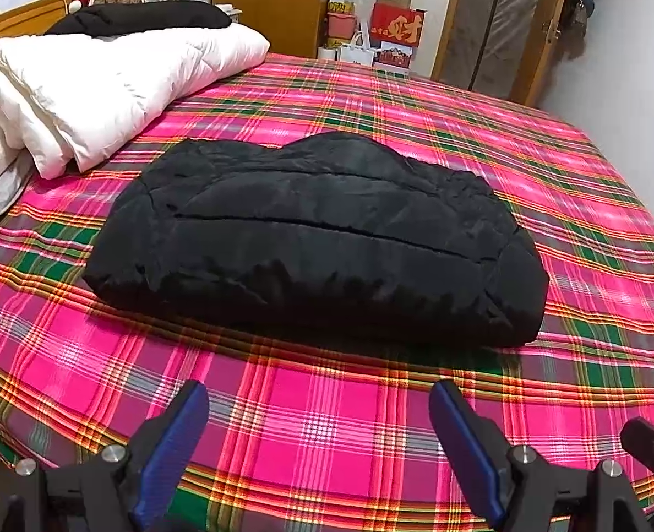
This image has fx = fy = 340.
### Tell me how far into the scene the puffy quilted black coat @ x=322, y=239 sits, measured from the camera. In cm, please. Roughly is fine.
~29 cm.

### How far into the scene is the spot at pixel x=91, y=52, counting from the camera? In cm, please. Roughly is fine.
~49 cm.

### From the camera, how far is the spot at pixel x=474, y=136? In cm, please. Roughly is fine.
~81 cm.

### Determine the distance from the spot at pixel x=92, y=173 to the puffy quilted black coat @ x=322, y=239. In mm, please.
~523 mm.

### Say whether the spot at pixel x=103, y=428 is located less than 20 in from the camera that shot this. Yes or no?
Yes.

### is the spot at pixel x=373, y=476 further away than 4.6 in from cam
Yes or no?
Yes.

